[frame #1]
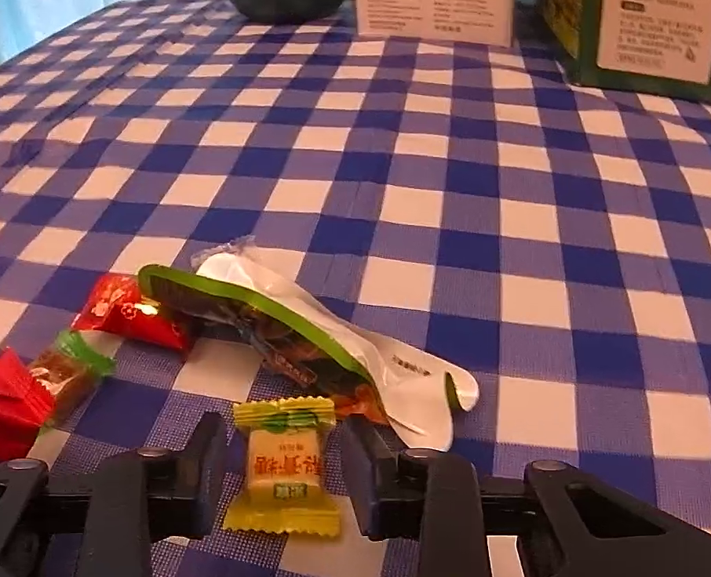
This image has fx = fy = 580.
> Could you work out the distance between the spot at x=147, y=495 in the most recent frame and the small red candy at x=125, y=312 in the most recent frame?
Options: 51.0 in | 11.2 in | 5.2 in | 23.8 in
5.2 in
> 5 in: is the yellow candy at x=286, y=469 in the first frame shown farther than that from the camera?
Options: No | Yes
Yes
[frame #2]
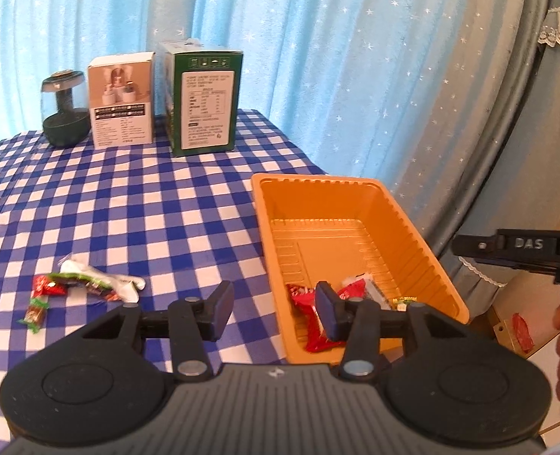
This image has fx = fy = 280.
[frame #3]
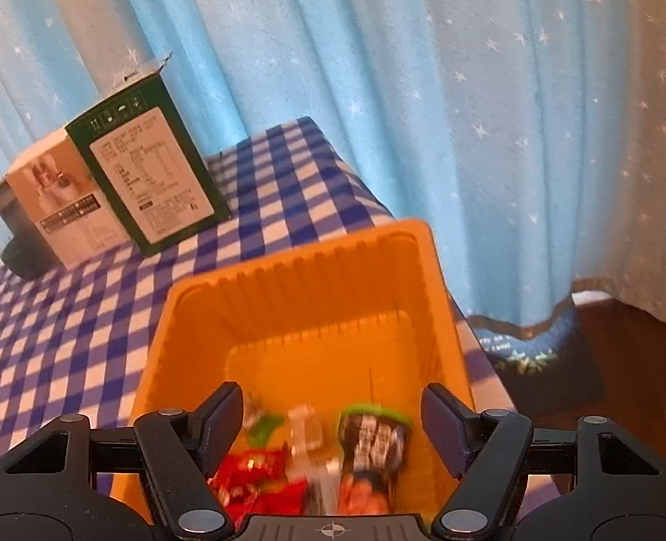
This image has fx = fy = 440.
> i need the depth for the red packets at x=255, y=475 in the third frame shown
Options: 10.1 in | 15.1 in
10.1 in
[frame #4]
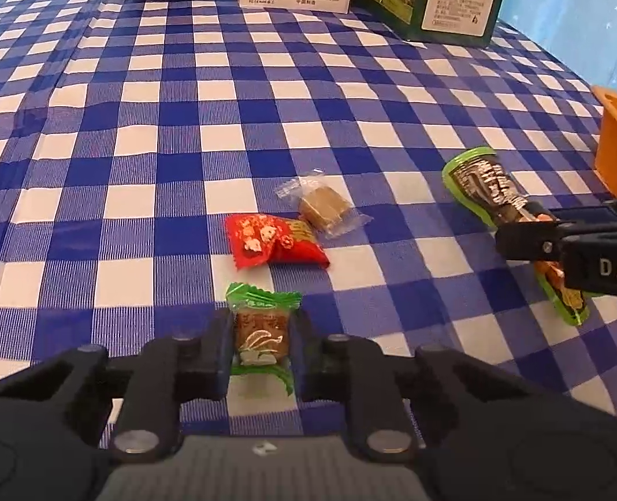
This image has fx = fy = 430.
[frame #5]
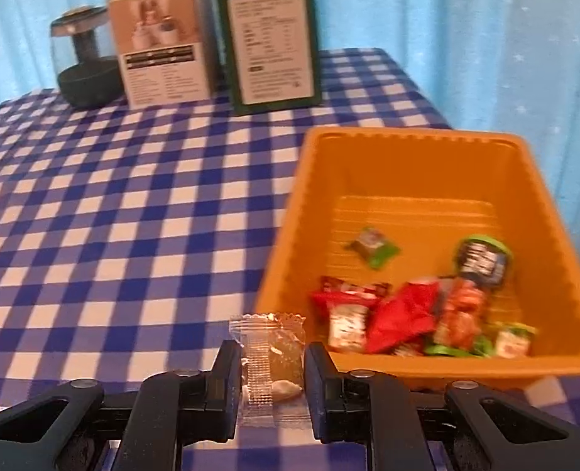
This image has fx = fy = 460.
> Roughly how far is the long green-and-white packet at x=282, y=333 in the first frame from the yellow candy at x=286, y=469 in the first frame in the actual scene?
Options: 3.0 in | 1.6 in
1.6 in
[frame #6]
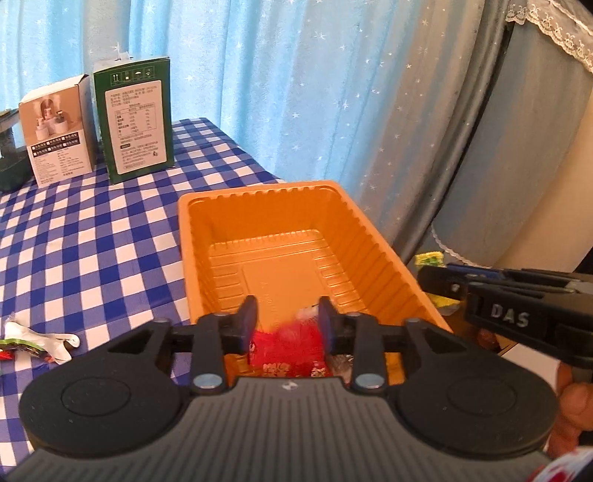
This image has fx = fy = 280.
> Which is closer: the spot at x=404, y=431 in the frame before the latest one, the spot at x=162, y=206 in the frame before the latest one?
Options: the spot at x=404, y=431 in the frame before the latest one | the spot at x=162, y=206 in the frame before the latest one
the spot at x=404, y=431 in the frame before the latest one
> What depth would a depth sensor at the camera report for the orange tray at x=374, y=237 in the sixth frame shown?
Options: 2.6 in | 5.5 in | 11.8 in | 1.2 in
11.8 in
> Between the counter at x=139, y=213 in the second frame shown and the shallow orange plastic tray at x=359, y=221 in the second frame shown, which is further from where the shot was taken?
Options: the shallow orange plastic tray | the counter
the shallow orange plastic tray
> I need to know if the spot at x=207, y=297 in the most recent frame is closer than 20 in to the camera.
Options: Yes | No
Yes
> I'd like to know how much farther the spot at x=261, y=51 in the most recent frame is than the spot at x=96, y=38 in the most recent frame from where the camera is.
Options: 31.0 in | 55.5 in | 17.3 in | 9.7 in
9.7 in
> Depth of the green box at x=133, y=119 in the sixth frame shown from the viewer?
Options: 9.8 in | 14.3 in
14.3 in
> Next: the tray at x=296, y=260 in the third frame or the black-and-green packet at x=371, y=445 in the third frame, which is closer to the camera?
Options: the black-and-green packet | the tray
the black-and-green packet
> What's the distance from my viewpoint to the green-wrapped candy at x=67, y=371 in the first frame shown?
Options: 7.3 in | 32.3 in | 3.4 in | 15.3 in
7.3 in
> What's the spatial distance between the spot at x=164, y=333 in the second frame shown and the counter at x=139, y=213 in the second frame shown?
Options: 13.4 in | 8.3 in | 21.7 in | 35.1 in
13.4 in
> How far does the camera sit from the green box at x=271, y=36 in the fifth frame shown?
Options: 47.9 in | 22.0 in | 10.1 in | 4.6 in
22.0 in
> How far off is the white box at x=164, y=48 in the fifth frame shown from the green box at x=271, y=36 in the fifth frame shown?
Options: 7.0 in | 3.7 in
7.0 in
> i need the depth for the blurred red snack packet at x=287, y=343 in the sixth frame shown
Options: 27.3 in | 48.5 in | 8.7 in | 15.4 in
8.7 in
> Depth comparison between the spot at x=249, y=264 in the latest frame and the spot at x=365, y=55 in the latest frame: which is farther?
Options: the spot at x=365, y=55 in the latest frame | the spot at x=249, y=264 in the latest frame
the spot at x=365, y=55 in the latest frame
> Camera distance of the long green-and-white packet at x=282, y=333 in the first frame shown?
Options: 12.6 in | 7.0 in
7.0 in
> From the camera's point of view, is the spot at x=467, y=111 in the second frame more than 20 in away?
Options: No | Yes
Yes
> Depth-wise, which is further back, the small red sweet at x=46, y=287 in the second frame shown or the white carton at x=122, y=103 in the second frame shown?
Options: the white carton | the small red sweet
the white carton
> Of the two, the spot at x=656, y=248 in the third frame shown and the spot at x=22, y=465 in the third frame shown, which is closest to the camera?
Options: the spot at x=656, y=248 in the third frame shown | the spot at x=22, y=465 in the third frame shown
the spot at x=22, y=465 in the third frame shown
